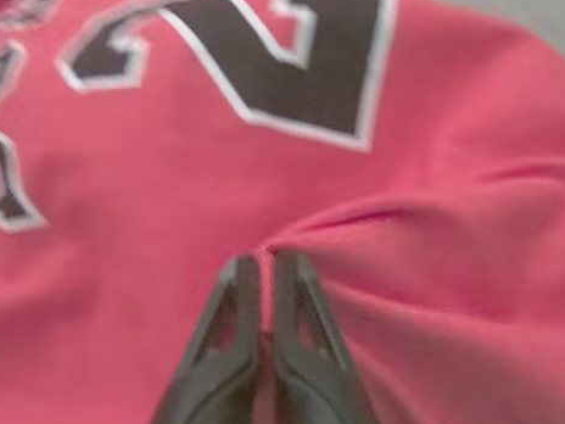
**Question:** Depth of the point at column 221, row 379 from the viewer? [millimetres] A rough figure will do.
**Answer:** approximately 74 mm

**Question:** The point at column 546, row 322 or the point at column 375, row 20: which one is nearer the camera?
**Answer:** the point at column 546, row 322

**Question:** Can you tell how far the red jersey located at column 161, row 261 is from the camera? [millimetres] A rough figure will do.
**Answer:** approximately 126 mm

